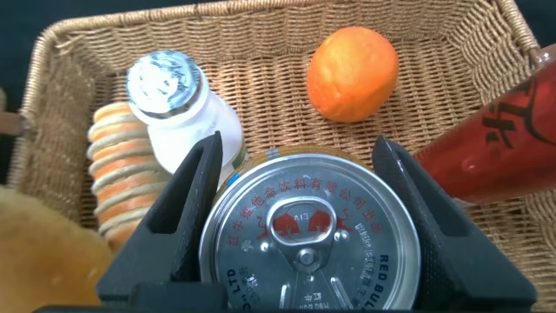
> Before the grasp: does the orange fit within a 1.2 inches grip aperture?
No.
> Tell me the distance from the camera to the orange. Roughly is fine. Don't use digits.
Eight inches.
